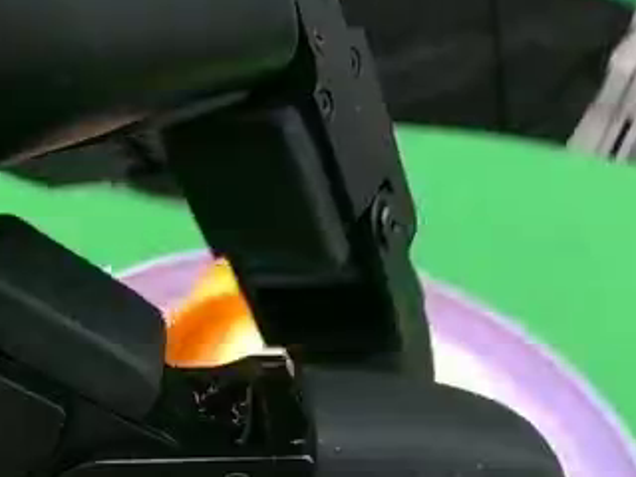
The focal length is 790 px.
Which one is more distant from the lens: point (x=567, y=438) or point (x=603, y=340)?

point (x=603, y=340)

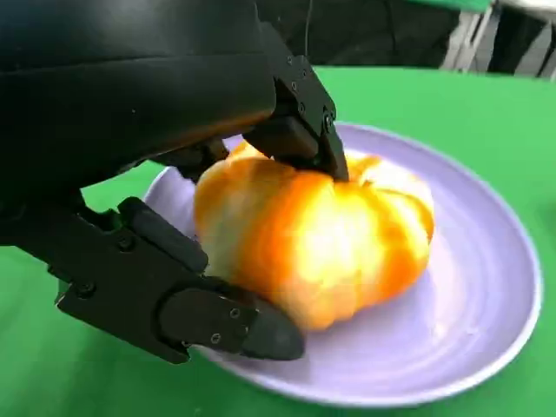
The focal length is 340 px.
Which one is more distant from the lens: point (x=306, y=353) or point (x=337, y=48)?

point (x=337, y=48)

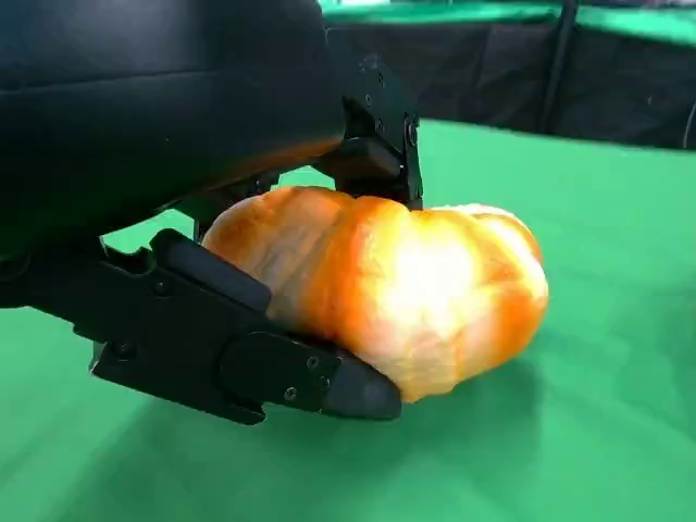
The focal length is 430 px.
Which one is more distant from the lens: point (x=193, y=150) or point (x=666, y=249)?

point (x=666, y=249)

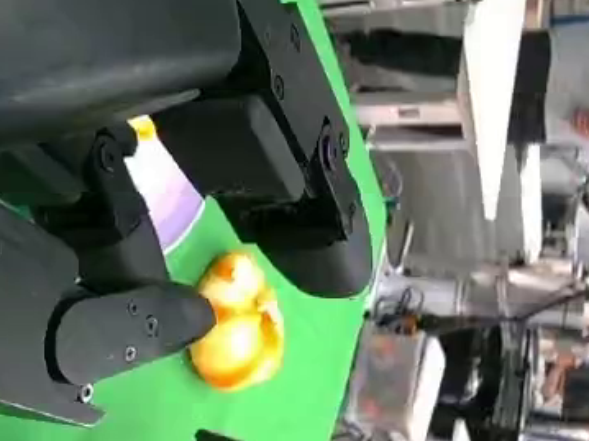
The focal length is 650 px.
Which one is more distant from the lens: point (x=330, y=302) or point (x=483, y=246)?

point (x=483, y=246)

